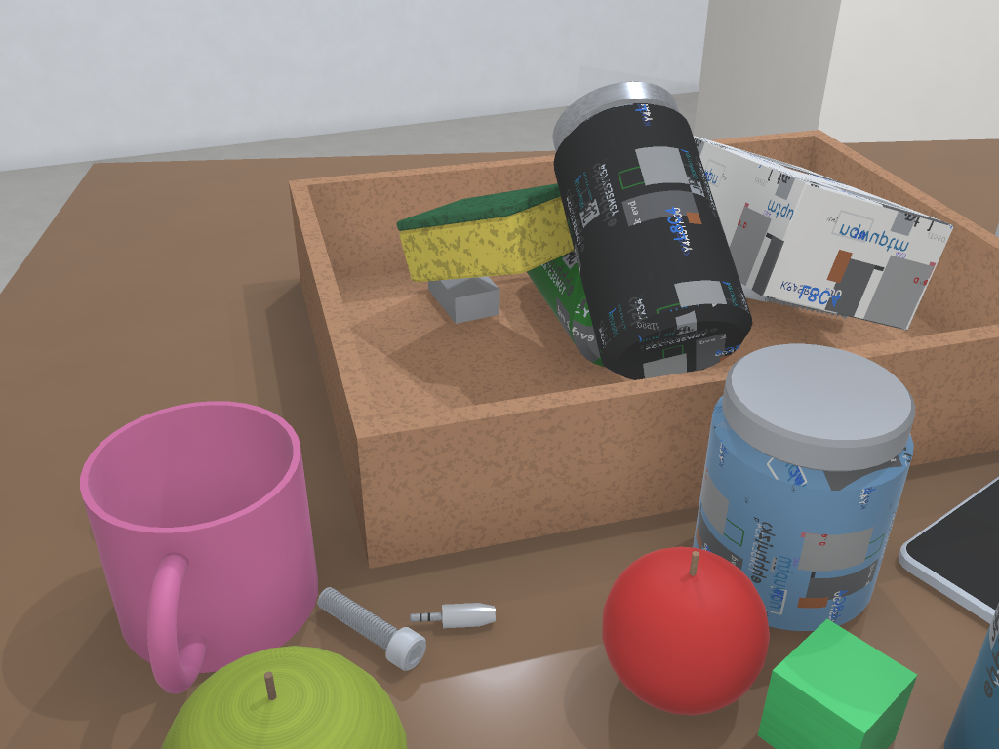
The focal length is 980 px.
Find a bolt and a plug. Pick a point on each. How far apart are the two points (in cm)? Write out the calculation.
Bolt: pixel (376, 629), depth ≈ 41.0 cm
Plug: pixel (459, 615), depth ≈ 42.0 cm
Difference in the image plane ≈ 3.5 cm
Depth difference = 42.0 − 41.0 = 1.0 cm
Distance = √(difference in the image plane² + depth difference²) = √(3.5² + 1.0²) = 3.6 cm
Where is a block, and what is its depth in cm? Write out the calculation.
Position in the image: (466, 297)
Opposite edges: (439, 302), (498, 297)
Size in the image = √((498 − 439)² + (302 − 297)²) = 59 px
True size ≈ 4.0 cm
Depth = focal length × true size ÷ size in the image = 980 × 4.0 ÷ 59 = 66.4 cm
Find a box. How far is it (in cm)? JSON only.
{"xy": [821, 238], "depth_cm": 52.1}
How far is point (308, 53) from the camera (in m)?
2.890
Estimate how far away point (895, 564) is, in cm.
46.0
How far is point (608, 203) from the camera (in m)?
0.496
